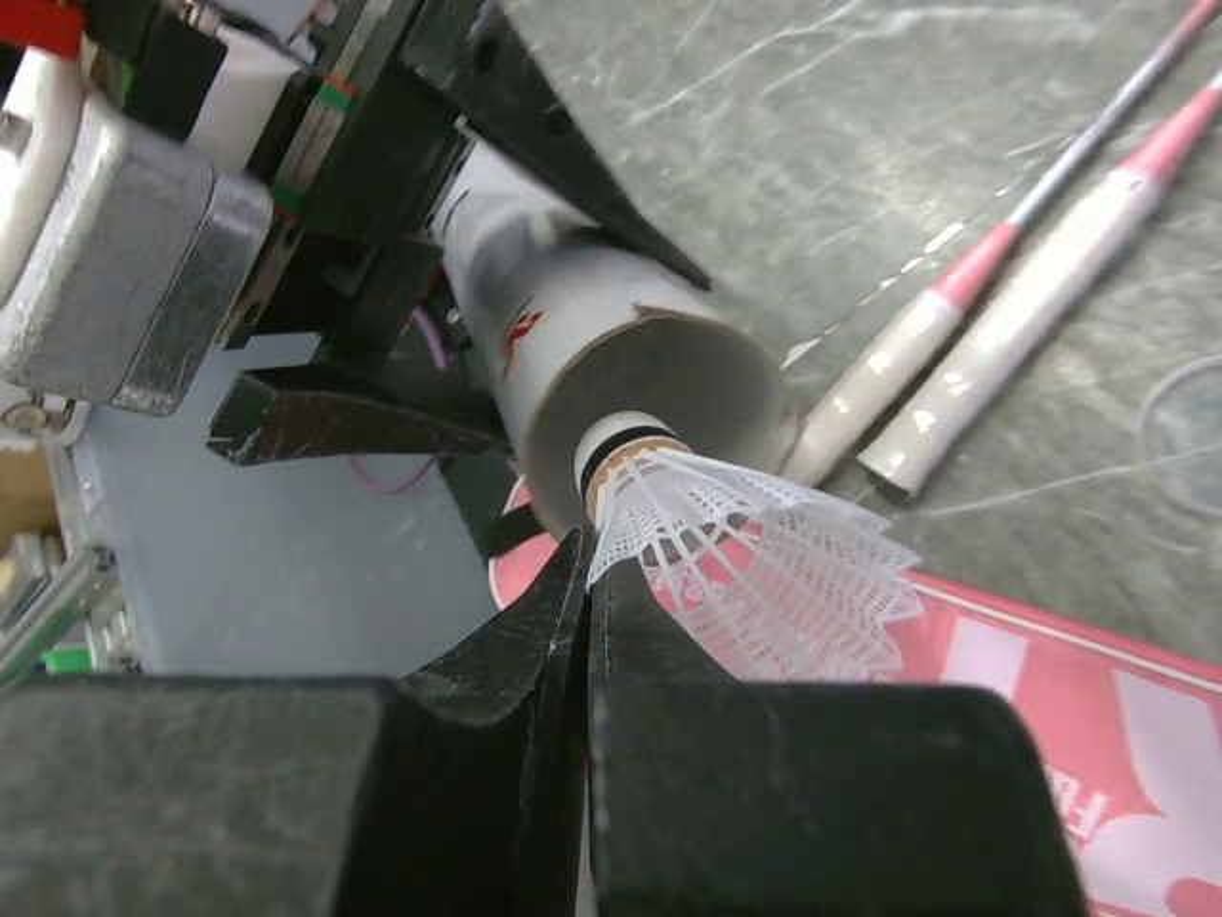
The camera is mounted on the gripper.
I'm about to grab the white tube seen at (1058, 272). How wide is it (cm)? Approx. 2.6 cm
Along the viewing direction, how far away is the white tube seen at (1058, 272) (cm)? Approx. 31.8 cm
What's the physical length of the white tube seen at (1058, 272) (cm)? Approx. 16.2 cm
